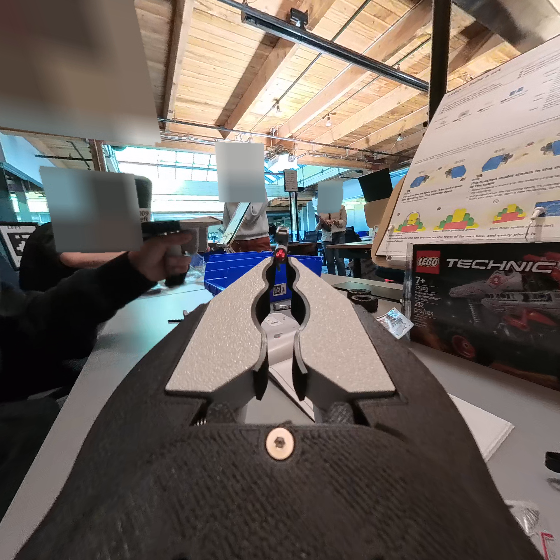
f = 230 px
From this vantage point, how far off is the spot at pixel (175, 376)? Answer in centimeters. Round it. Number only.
7

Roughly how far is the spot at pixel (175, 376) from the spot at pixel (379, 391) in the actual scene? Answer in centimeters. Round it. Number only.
6

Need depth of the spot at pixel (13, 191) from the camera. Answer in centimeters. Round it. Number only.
397

